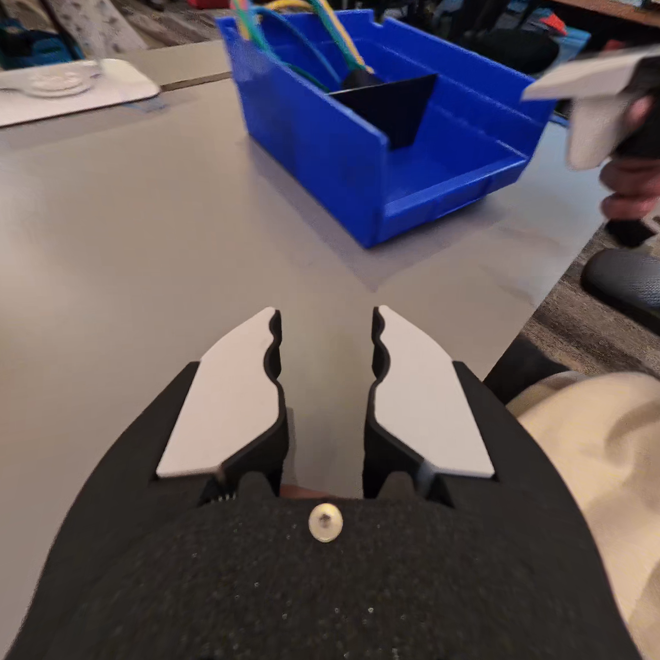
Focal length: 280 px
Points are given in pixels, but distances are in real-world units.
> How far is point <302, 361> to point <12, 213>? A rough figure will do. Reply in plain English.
Point <302, 361> and point <12, 213> sit about 12 inches from each other.
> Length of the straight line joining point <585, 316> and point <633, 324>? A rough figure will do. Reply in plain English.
The segment joining point <585, 316> and point <633, 324> has a length of 8 inches.
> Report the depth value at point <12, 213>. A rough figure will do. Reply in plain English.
Measured from the camera, point <12, 213> is 10 inches away.
